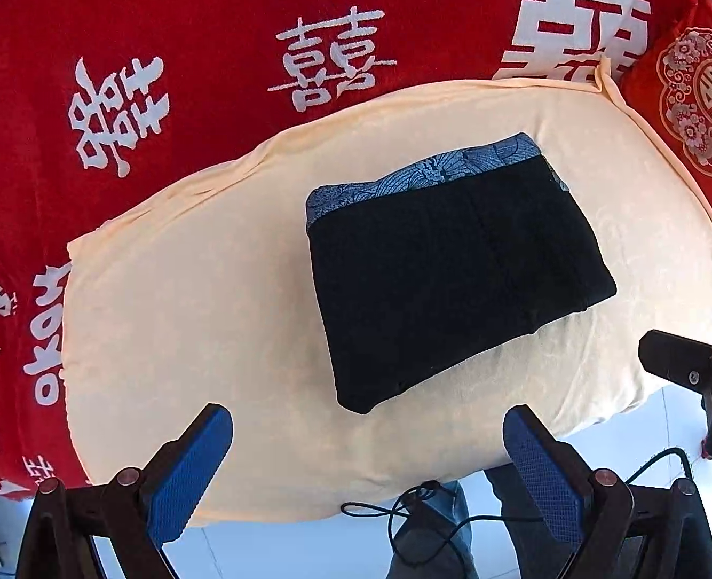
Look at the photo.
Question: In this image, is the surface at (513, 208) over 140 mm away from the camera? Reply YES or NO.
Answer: YES

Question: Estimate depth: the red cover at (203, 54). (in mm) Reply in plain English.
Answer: The distance between the lens and the red cover at (203, 54) is 317 mm.

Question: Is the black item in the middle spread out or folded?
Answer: It is folded into a compact, flat bundle.

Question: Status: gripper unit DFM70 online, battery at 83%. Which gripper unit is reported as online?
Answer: The gripper unit reported as online is DFM70.

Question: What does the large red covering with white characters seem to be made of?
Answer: It seems to be made of a soft, plush fabric.

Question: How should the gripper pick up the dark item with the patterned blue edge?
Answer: Grip it gently through all its layers and keep it level so that it doesn't come undone.

